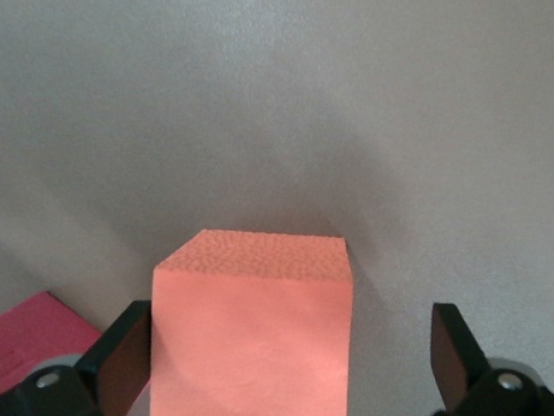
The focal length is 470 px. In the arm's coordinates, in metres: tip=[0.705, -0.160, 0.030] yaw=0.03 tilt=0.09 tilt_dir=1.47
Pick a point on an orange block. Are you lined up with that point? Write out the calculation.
Orange block: at (254, 334)
Spot straight below the gripper: (294, 329)
Error right in the image ≈ -0.011 m
Error up in the image ≈ 0.008 m
Image right, in the arm's axes = (cos(yaw), sin(yaw)) = (cos(0.03), sin(0.03)) = (1.000, 0.030)
Image up, in the arm's axes = (-sin(yaw), cos(yaw)) = (-0.030, 1.000)
Move = error right × image right + error up × image up = -0.011 × (1.000, 0.030) + 0.008 × (-0.030, 1.000) = (-0.011, 0.008) m
New position = tip + move = (0.705, -0.160) + (-0.011, 0.008) = (0.694, -0.152) m
Distance to move = √((-0.011)² + 0.008²) = 0.014 m
Lined up (within 0.02 m)? 0.014 < 0.02, so yes
